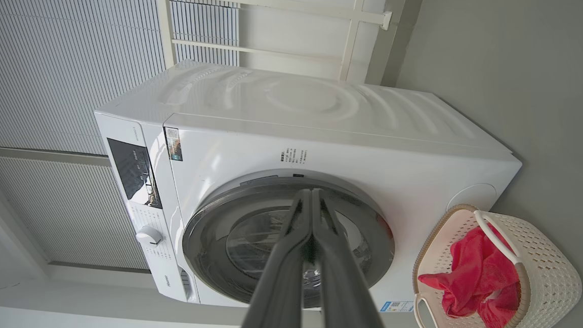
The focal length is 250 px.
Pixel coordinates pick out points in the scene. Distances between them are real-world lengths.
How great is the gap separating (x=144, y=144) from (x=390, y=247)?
20.30 inches

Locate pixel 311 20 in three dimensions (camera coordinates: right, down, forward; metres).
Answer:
(0.087, -0.637, 1.066)

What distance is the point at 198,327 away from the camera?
176.8 centimetres

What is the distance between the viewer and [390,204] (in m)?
0.501

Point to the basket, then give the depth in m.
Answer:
[552, 273], 0.316 m

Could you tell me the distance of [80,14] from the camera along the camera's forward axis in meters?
1.092

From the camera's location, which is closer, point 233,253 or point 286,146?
point 286,146

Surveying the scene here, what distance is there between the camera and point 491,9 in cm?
54.9

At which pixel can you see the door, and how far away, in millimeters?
(375,232), 479 millimeters

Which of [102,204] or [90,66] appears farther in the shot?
[102,204]

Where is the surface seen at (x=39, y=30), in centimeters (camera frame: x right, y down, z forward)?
(-120.0, -63.4, 112.8)

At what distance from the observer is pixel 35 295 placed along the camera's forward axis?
1.838m

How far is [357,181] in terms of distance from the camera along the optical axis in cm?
46.8

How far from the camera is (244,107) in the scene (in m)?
0.510

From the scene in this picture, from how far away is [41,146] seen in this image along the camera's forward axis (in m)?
1.475

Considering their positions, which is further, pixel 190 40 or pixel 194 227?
pixel 190 40

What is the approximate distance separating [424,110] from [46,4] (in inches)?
64.19

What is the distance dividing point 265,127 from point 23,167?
1.986m

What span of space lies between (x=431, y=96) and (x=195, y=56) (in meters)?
1.038

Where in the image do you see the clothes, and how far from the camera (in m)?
(475,273), 0.387 m
